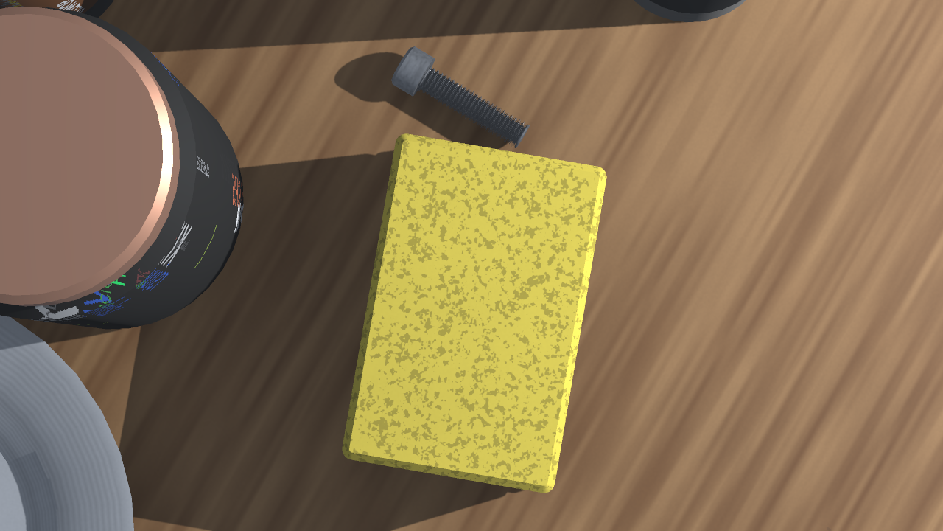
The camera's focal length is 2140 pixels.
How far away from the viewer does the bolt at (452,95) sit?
601 mm from the camera.
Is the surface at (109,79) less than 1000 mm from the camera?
Yes
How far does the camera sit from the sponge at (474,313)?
That's 566 mm.
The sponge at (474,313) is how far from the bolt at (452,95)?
The distance is about 70 mm.
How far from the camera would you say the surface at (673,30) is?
Roughly 610 mm from the viewpoint.
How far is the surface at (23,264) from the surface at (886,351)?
Best guess: 254 mm.
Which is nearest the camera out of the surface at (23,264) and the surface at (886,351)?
That's the surface at (23,264).
